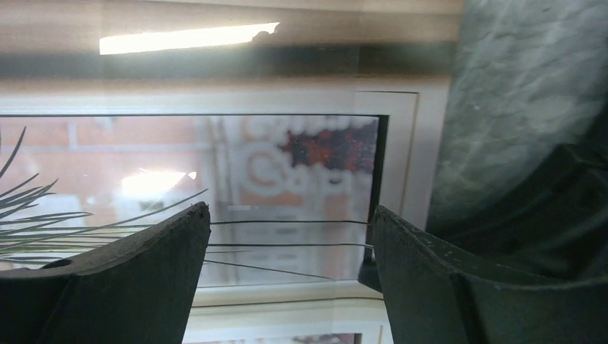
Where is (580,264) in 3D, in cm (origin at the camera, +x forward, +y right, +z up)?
(11.8, 10.7, -3.5)

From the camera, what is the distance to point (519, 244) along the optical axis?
13.5cm

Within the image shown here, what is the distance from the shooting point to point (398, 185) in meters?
0.17

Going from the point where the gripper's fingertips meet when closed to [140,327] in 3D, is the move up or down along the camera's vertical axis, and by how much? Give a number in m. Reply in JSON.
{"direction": "down", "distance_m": 0.026}

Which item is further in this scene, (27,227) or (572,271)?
(27,227)

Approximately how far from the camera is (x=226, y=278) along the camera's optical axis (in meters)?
0.18

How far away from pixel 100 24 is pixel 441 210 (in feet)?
0.64

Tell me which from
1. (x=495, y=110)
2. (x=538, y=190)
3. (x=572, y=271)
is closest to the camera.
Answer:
(x=572, y=271)

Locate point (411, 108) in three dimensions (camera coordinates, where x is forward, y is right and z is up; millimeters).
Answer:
(158, 56, 33)

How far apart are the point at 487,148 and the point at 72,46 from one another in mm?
209

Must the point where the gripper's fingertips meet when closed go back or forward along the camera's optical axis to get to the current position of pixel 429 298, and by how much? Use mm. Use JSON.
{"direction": "back", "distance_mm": 68}

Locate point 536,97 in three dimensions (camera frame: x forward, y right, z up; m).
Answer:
(0.162, 0.124, 0.040)

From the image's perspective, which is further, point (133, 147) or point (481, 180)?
point (481, 180)

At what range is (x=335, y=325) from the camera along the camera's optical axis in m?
0.20

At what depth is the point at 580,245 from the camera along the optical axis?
0.12m

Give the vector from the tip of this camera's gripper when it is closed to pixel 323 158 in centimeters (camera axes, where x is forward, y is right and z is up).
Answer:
(1.2, 1.6, 2.6)

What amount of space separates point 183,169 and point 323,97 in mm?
78

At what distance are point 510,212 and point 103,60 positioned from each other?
0.667 feet

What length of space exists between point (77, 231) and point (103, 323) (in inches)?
4.60

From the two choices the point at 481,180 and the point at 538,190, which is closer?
the point at 538,190

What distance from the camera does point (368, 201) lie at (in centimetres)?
17.3

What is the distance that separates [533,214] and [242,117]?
0.14m

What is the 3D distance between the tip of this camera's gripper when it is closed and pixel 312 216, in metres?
0.03

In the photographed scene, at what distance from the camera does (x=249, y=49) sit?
14.1 cm

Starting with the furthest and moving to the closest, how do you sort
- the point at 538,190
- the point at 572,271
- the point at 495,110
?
the point at 495,110 > the point at 538,190 > the point at 572,271

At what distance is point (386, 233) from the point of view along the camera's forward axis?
0.12 m

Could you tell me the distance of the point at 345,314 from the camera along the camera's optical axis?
0.646ft
